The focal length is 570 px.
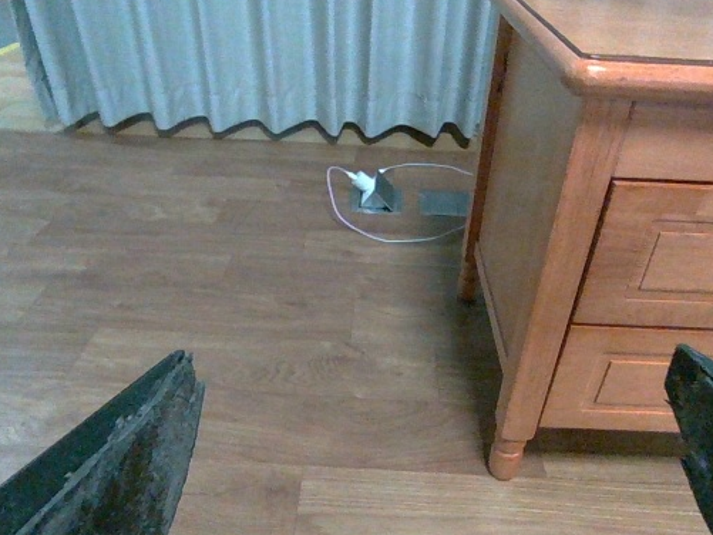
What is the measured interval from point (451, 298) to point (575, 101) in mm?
617

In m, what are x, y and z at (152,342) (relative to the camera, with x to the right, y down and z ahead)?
(-0.320, 0.117, 0.900)

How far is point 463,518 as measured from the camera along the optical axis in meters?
0.65

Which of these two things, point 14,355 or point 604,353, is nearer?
point 604,353

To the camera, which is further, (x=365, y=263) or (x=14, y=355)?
(x=365, y=263)

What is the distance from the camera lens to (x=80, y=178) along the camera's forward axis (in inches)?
52.77

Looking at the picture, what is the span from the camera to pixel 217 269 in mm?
1059

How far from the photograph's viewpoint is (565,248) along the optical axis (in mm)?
477

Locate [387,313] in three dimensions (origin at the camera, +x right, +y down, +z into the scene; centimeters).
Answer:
(5.4, 7.8, 96.8)

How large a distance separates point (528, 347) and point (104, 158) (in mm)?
1254

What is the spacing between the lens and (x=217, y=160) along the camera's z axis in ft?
4.75

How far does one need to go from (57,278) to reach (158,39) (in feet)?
2.37

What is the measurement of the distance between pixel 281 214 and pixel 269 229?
0.218ft

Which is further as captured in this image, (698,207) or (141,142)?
(141,142)

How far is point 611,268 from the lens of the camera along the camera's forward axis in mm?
491

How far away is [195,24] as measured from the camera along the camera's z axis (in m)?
1.41

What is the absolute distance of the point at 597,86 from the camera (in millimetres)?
385
